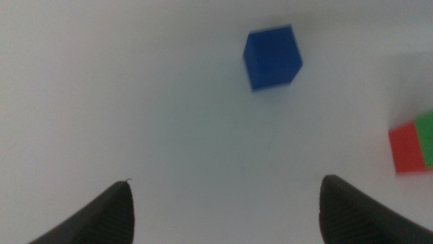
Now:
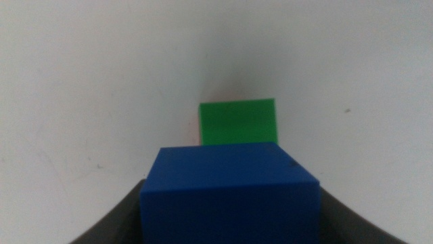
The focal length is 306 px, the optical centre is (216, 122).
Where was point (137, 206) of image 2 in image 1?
on the gripper
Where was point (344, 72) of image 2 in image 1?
out of view
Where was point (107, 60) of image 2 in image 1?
[305, 92]
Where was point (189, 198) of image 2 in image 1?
moved
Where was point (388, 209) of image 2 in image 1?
out of view
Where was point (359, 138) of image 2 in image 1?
out of view
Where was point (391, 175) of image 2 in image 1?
out of view
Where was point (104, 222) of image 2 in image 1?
on the gripper
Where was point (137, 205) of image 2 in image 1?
on the gripper
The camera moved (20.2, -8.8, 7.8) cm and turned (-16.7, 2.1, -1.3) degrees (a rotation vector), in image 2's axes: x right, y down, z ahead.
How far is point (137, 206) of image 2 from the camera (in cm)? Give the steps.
Same point in image 1: it moves with the camera, so can't triangulate
Depth by eye ~ 9.7 cm
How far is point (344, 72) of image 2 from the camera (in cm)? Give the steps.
Same point in image 1: out of view, so can't triangulate
Depth by eye ~ 30.7 cm
